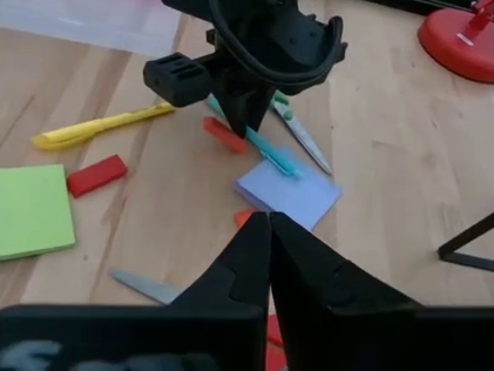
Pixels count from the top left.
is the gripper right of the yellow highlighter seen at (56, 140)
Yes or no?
Yes

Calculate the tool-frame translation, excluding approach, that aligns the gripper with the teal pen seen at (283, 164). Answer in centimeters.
Right 4.1 centimeters / down 7.4 centimeters

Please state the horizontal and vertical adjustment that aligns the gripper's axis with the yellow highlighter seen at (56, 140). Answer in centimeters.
Left 16.2 centimeters / down 4.3 centimeters

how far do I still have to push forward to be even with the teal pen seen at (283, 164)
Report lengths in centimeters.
24.4 centimeters

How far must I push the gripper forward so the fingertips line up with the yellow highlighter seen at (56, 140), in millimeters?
223 millimeters

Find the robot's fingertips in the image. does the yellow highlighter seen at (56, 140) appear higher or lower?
Higher

